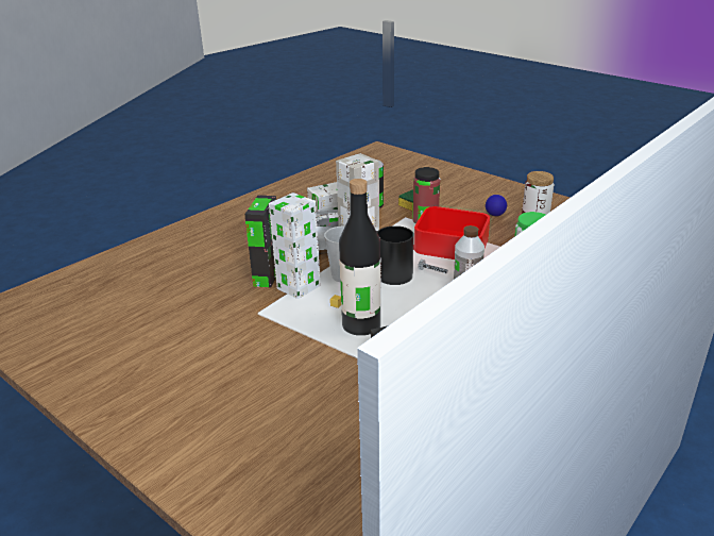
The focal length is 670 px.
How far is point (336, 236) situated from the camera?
4.811 ft

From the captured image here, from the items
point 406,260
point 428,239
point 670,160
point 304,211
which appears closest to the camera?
point 670,160

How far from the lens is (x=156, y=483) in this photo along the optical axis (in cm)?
99.6

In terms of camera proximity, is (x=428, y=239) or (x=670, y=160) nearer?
(x=670, y=160)

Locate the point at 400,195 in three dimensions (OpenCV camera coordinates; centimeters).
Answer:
(11.4, -19.4, 178.1)

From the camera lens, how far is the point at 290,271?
4.540 ft

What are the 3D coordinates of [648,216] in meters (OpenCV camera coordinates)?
(0.393, -0.070, 0.881)

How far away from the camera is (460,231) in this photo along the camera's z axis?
64.80 inches

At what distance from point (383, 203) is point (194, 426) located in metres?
0.872

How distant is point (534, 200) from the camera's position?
5.132ft

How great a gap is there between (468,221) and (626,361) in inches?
25.67

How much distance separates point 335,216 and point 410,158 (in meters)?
0.522

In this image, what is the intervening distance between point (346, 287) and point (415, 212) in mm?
484

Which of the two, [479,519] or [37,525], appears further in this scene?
[37,525]

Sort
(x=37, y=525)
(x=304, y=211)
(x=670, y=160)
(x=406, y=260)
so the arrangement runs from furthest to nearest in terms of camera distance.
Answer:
1. (x=37, y=525)
2. (x=406, y=260)
3. (x=304, y=211)
4. (x=670, y=160)

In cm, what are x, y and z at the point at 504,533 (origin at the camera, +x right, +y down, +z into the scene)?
(18.7, 33.7, 84.3)

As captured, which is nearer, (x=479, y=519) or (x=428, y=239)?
(x=479, y=519)

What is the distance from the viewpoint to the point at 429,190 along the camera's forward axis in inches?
63.83

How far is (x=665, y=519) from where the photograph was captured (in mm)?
1693

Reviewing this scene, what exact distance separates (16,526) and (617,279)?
5.357 feet

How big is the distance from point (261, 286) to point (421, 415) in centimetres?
93.9

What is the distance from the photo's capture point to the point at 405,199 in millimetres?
1765

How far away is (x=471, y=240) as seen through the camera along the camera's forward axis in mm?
1370
